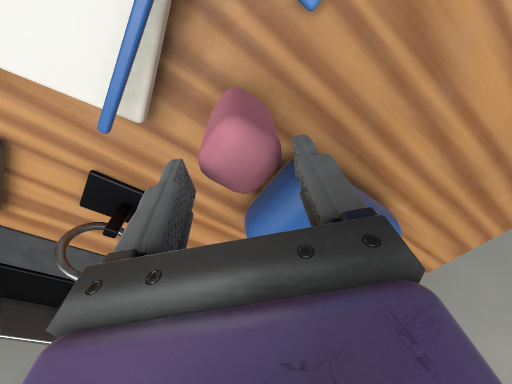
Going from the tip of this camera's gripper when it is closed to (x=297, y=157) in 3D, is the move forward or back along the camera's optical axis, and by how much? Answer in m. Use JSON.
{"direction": "back", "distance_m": 0.021}

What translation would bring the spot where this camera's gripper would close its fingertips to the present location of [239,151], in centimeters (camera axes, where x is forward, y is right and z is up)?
(-1.7, 0.0, 0.7)

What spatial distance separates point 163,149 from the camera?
0.278 meters

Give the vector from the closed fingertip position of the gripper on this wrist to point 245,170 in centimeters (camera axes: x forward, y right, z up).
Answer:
(-0.8, 0.3, -0.4)

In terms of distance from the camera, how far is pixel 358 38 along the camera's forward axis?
0.220 m

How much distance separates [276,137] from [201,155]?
5.1 centimetres

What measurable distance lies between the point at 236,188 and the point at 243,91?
0.290 feet

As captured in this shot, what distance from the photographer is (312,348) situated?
0.043 meters

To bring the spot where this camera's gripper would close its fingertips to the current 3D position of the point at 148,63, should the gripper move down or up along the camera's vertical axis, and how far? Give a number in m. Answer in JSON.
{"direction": "up", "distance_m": 0.096}

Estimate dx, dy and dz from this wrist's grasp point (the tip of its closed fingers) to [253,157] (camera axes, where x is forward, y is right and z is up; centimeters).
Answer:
(-1.3, 0.9, 0.3)

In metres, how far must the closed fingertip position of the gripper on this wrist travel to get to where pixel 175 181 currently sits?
0.045

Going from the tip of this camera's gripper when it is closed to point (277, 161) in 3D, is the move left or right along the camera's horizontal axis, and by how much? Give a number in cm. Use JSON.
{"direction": "right", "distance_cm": 2.4}

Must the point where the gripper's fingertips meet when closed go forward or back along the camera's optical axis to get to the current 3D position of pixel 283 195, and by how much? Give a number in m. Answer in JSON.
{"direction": "forward", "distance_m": 0.101}

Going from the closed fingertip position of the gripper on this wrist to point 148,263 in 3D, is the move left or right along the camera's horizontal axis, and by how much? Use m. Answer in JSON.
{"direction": "left", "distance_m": 0.022}

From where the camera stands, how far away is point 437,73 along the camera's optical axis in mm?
244

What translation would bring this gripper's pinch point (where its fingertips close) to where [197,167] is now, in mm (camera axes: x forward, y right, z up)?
(145, -67, 15)

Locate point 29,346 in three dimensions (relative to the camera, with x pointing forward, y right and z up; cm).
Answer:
(174.2, -175.4, -119.7)

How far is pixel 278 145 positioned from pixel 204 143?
0.048m

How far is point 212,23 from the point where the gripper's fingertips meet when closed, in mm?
149

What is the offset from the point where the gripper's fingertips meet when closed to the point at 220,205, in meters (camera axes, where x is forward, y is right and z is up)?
(0.188, -0.044, -0.038)
